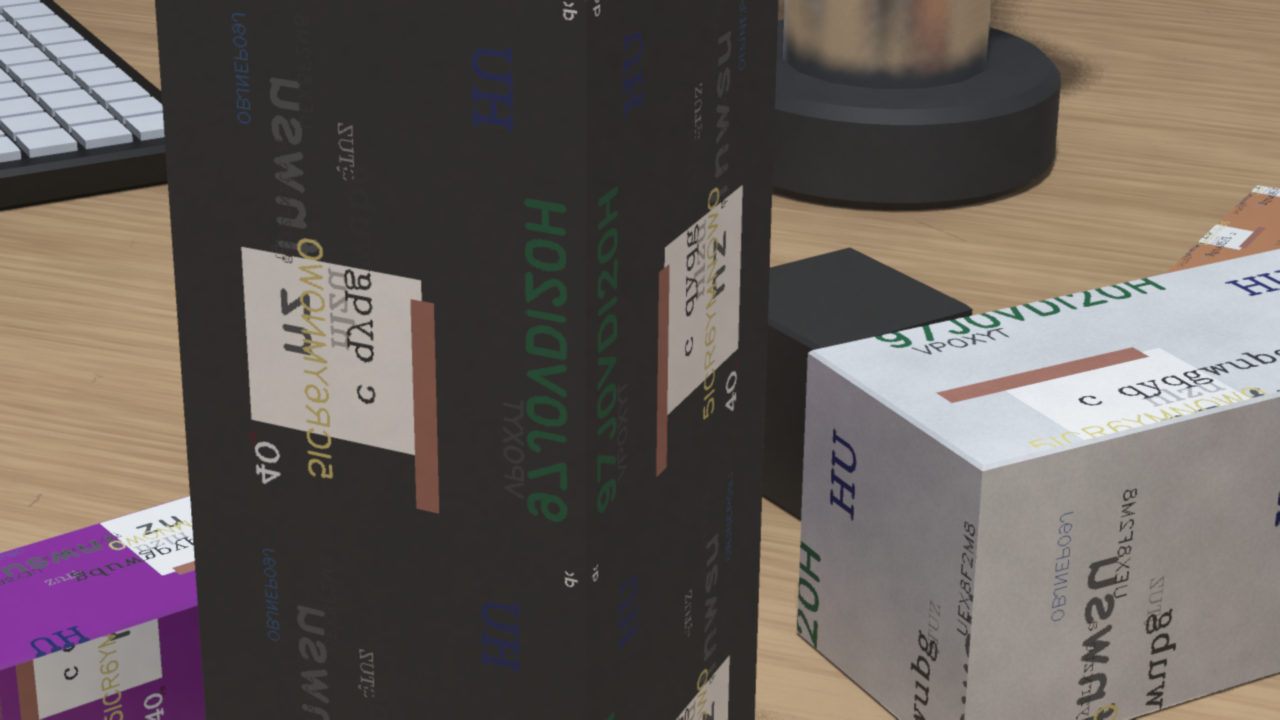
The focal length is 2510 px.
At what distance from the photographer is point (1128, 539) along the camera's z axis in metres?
0.524

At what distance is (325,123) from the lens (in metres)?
0.377

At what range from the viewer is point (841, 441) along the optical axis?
543mm

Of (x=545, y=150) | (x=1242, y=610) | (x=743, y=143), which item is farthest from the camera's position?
(x=1242, y=610)

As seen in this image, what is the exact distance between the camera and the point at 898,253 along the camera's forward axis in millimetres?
797

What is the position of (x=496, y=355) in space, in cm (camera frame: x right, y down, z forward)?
(-2.2, -0.1, 37.9)

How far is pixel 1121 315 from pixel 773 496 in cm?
11.1

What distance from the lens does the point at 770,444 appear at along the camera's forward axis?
63.2cm

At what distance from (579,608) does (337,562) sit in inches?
1.72

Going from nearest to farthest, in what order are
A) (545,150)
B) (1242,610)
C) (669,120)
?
(545,150)
(669,120)
(1242,610)

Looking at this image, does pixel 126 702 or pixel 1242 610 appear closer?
pixel 126 702

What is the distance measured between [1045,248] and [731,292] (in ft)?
1.299

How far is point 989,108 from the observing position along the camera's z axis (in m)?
0.826

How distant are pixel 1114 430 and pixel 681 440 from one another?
133 millimetres

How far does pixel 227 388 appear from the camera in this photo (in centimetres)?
40.4

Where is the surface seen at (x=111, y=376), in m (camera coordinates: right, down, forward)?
(-0.148, 0.005, 0.705)

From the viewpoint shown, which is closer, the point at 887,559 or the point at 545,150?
the point at 545,150

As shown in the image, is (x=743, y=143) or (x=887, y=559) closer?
(x=743, y=143)

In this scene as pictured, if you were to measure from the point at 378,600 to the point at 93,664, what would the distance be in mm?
115

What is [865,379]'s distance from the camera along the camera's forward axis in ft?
1.754

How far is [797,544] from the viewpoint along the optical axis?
618 millimetres

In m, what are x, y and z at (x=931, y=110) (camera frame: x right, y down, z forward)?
(0.095, -0.081, 0.819)

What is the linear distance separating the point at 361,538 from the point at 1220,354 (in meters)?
0.226
